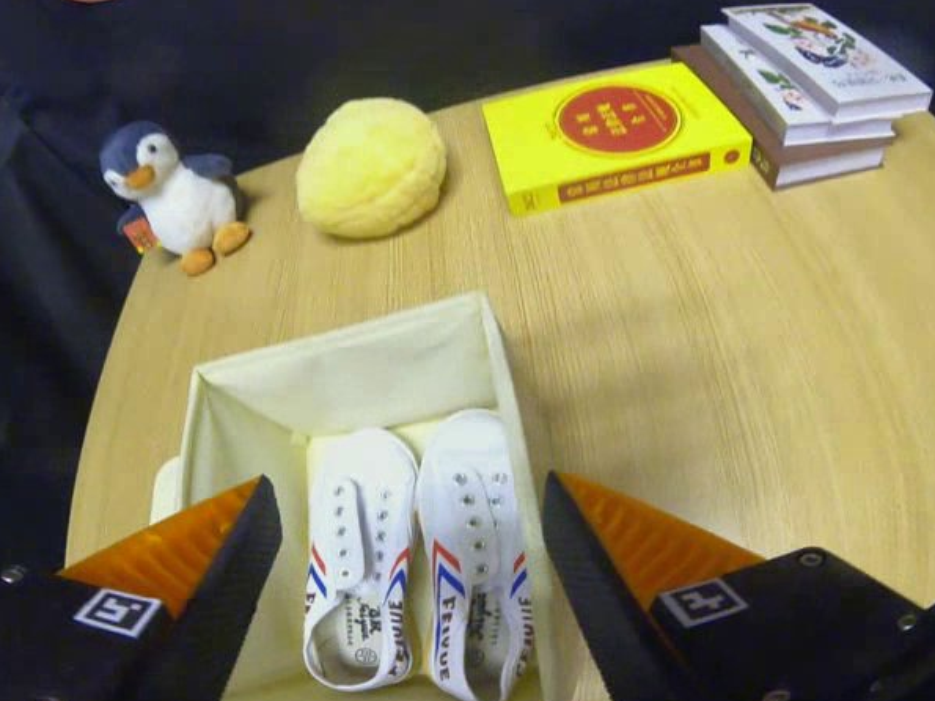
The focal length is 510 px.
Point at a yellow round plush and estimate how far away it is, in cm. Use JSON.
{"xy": [370, 170], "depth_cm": 45.8}
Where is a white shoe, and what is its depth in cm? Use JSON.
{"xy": [363, 484], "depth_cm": 31.5}
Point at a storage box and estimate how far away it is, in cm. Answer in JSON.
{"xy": [392, 371], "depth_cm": 29.2}
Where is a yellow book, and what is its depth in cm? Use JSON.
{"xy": [629, 128], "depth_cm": 46.1}
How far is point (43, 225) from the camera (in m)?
0.793
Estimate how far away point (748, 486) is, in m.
0.237
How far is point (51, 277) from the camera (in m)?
0.819
